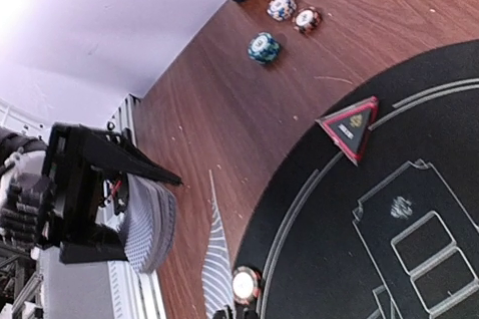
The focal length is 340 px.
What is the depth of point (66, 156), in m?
0.228
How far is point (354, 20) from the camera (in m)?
0.381
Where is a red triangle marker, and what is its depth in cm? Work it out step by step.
Pixel: (350, 124)
Opposite edges: (334, 144), (377, 112)
Size in pixels = √((377 − 334)² + (144 − 112)²) = 54 px
Physical size ≈ 5.3 cm
Distance from the camera = focal length × physical size ÷ size in pixels = 340 × 5.3 ÷ 54 = 33.4 cm
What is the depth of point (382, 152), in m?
0.291
